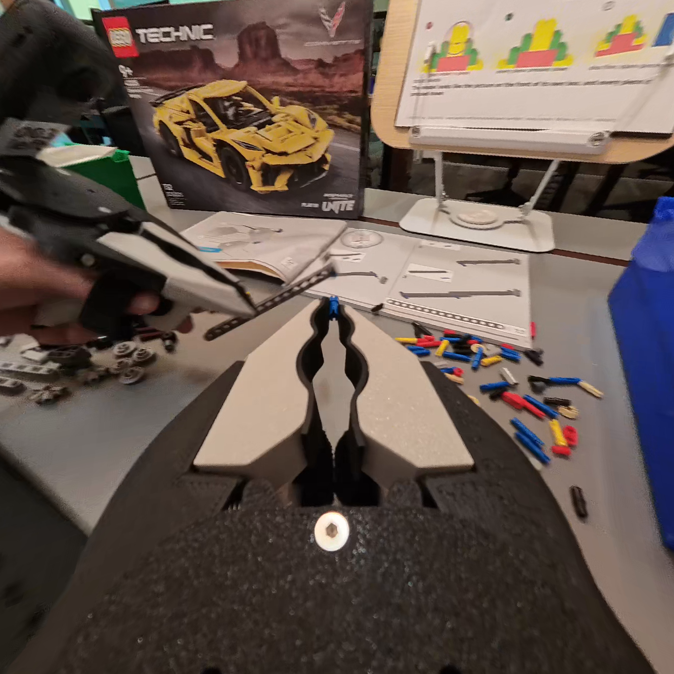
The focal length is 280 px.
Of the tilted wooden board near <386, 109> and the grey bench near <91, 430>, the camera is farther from the tilted wooden board.
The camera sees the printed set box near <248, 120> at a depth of 43.5 cm.
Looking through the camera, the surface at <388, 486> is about 7.1 cm away.
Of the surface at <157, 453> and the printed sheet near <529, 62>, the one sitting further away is the printed sheet near <529, 62>.
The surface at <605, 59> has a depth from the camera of 28.3 cm.
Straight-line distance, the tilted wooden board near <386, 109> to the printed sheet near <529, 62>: 16.1 cm.
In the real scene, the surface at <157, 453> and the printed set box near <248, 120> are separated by 52.4 cm, point to point.
